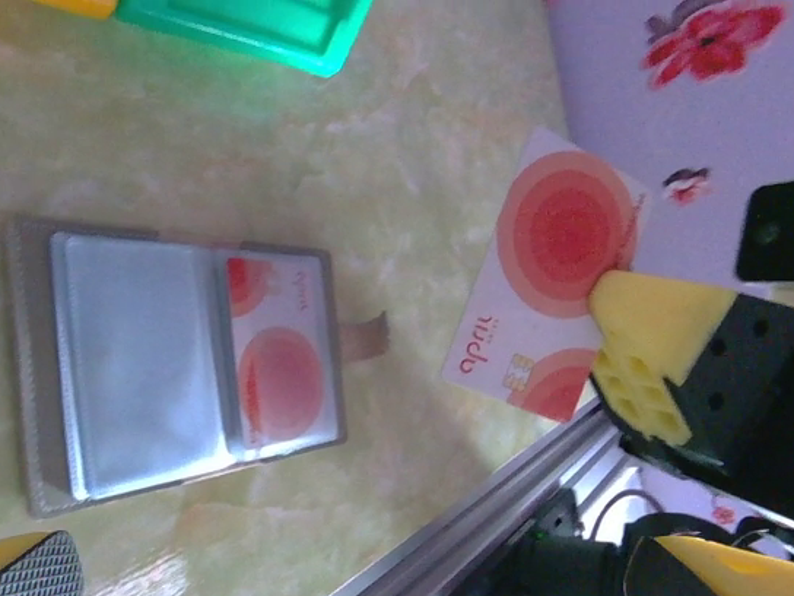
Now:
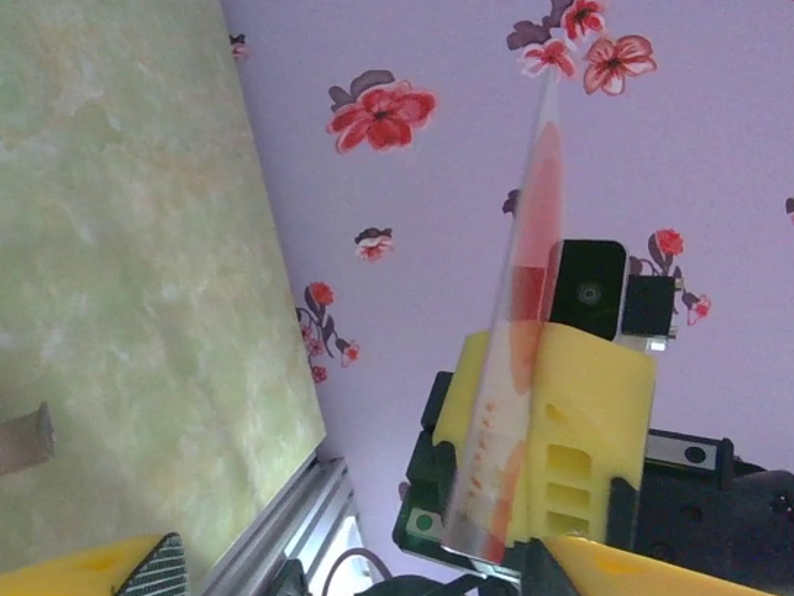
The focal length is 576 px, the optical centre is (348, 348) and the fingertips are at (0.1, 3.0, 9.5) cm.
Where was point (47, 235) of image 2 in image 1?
[386, 187]
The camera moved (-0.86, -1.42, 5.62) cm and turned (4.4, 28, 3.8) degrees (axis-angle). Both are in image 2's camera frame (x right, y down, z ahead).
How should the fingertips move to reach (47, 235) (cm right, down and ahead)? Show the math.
In image 1: (386, 187)
Lens distortion: small, but the point shifts too little to triangulate reliably
Depth ≈ 28.0 cm
Right of the camera ≈ -14.8 cm
Down from the camera ≈ -5.5 cm
From the fingertips = (right, down, depth) − fingertips = (-14.8, -5.5, 28.0) − (0.1, 3.0, 9.5) = (-14.9, -8.5, 18.5) cm
Between the fingers? no
